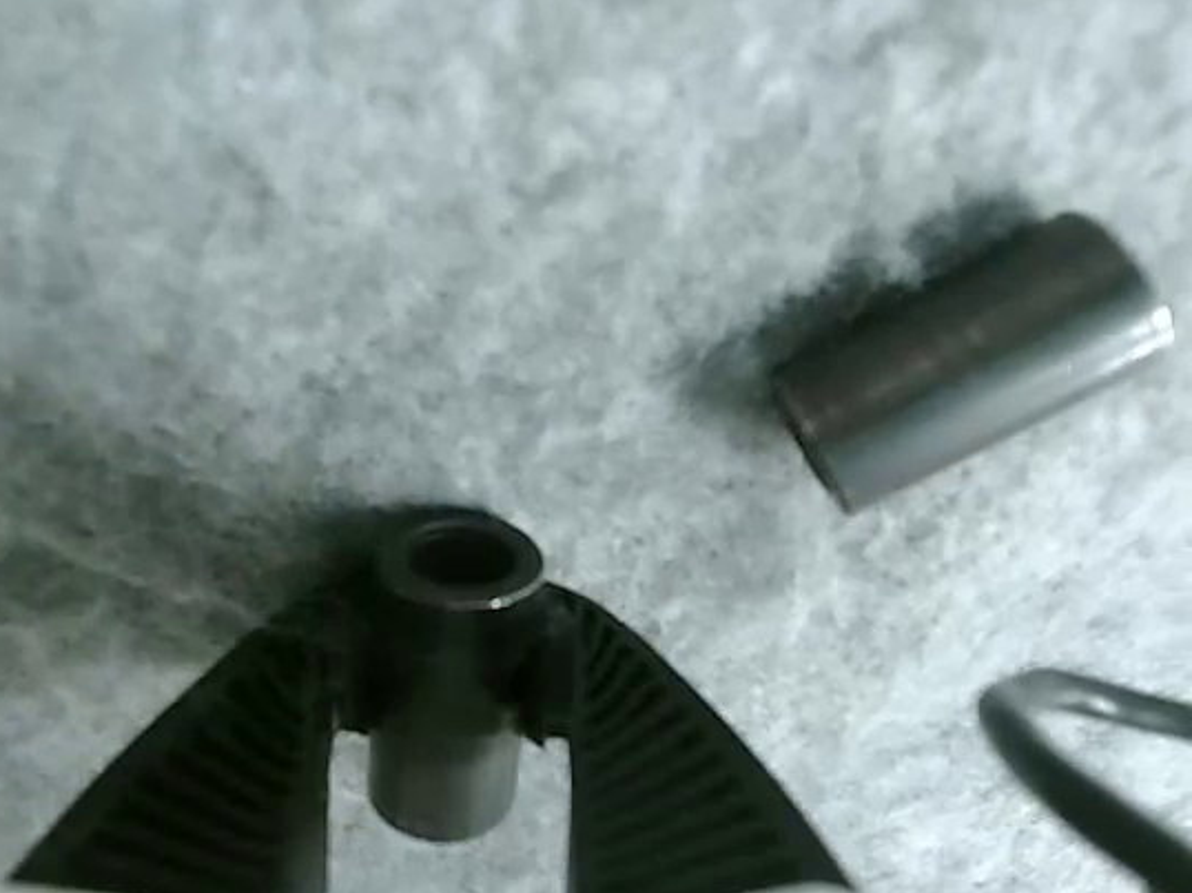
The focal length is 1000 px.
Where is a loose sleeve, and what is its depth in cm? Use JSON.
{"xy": [971, 357], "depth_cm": 9.4}
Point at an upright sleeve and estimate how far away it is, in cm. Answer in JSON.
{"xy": [442, 776], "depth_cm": 10.8}
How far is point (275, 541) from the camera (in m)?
0.107
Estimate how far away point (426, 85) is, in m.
0.081
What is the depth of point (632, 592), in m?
0.124
